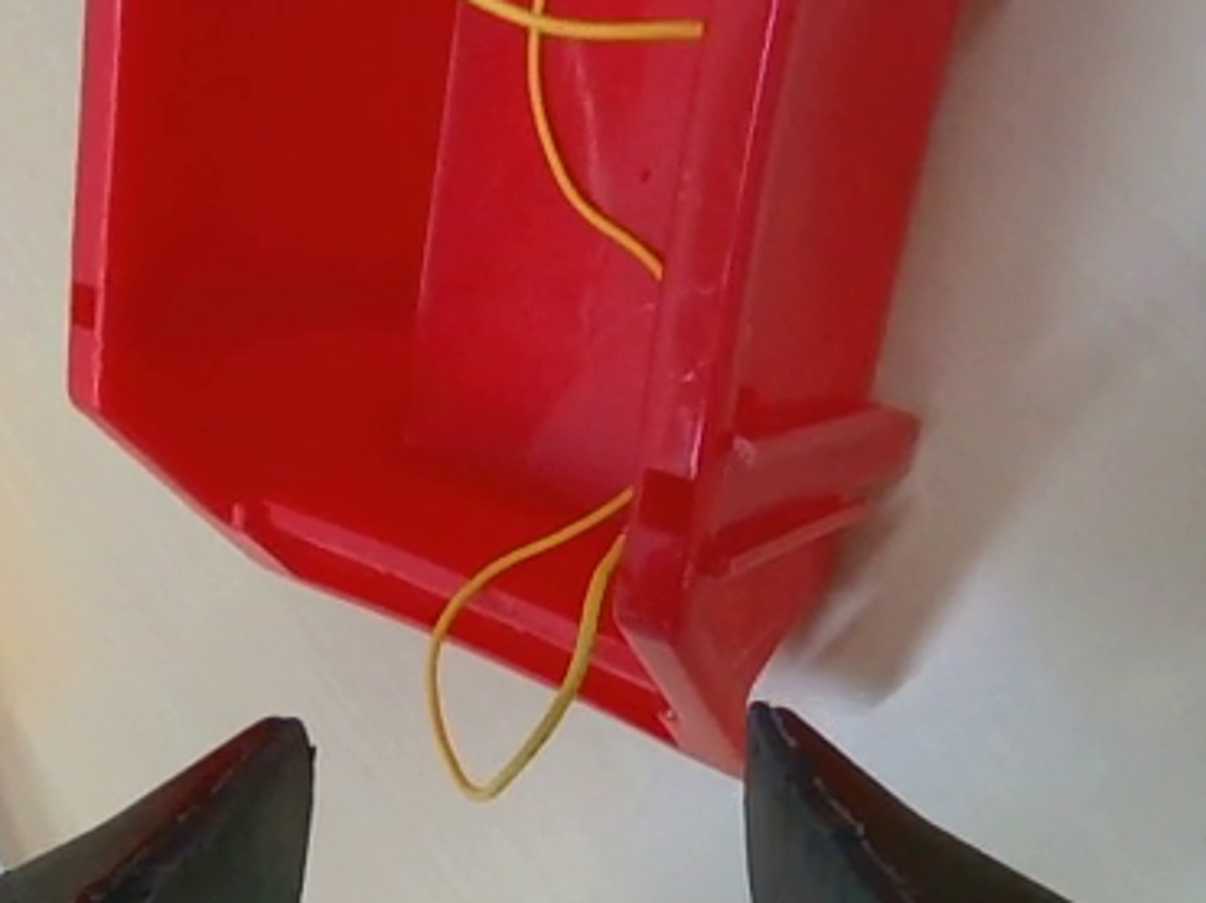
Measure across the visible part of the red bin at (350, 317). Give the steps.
Physical size ≈ 13.1 cm
Edges: (78, 240), (892, 279)
Size in the image = √((892 - 78)² + (279 - 240)²) = 815 px
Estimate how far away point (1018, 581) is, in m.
0.214
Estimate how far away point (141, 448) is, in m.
0.224
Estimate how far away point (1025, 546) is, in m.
0.213
